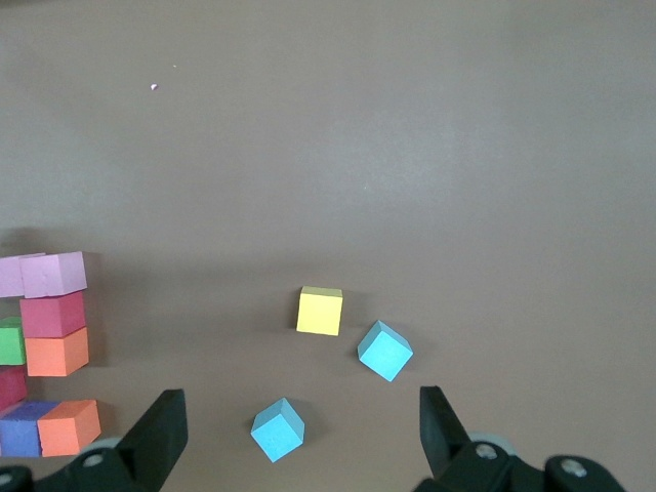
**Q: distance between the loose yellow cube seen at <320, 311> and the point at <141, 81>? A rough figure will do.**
About 45 centimetres

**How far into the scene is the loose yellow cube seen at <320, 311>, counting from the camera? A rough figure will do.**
About 59 centimetres

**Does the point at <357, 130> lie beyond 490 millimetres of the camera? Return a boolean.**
True

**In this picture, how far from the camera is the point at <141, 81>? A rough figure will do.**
About 62 centimetres

